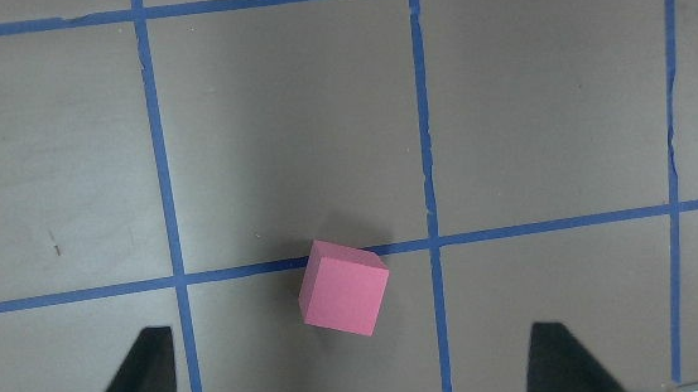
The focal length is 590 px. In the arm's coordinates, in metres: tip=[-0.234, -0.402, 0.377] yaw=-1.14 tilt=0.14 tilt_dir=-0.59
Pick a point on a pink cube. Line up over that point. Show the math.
Pink cube: at (346, 277)
Spot straight below the gripper: (279, 182)
Error right in the picture ≈ 0.051 m
Error up in the picture ≈ -0.074 m
Picture right, in the arm's axes = (cos(yaw), sin(yaw)) = (cos(-1.14), sin(-1.14)) = (0.418, -0.909)
Picture up, in the arm's axes = (-sin(yaw), cos(yaw)) = (0.909, 0.418)
Move = error right * picture right + error up * picture up = 0.051 * (0.418, -0.909) + (-0.074) * (0.909, 0.418) = (-0.046, -0.077) m
New position = tip + move = (-0.234, -0.402) + (-0.046, -0.077) = (-0.280, -0.479) m
Distance to move = sqrt((-0.046)^2 + (-0.077)^2) = 0.090 m
Lined up to begin with (within 0.02 m)? 0.090 >= 0.02, so no
